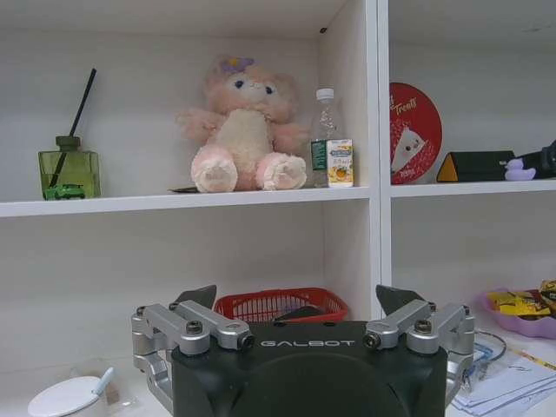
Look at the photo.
Prompt: Which one's nearer, the surface at (358, 20) or the surface at (479, 23)?
Response: The surface at (358, 20).

Prompt: How far away does the surface at (522, 388) sit from the point where this was shot?
Response: Around 21.7 inches.

Prompt: Which is at a greater distance from the camera, the surface at (485, 129) or the surface at (327, 306)?
Response: The surface at (485, 129) is deeper.

Prompt: camera to the surface at (146, 124) distance pls
Response: Somewhere near 27.4 inches.

Prompt: How far from the camera would you say the surface at (21, 24) is?
Response: Maybe 24.5 inches.

